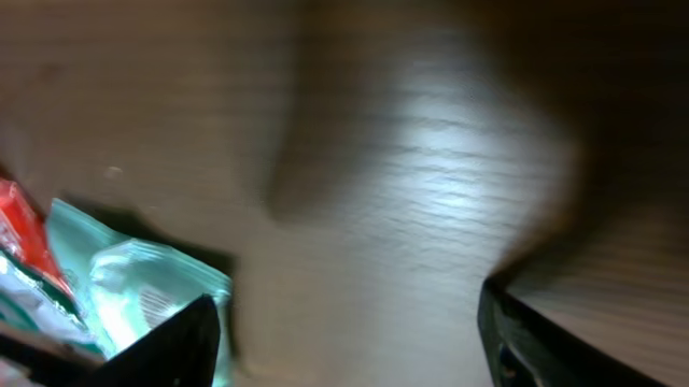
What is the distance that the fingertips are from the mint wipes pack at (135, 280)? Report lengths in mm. 89 millimetres
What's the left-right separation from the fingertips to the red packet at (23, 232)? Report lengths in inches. left 6.1 inches
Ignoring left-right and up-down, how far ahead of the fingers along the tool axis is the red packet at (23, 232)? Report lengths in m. 0.072 metres
